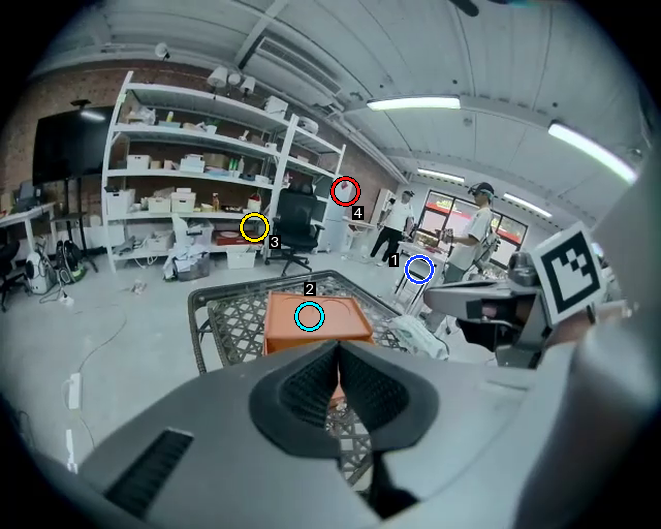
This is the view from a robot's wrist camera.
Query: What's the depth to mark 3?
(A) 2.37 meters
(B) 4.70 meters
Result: A
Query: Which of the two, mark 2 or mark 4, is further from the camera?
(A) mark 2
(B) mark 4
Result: B
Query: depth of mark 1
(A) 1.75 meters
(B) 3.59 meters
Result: A
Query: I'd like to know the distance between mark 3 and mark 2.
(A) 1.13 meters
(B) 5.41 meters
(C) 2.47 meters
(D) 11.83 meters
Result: C
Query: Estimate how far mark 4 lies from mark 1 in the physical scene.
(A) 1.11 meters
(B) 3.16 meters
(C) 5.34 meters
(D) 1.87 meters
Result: D
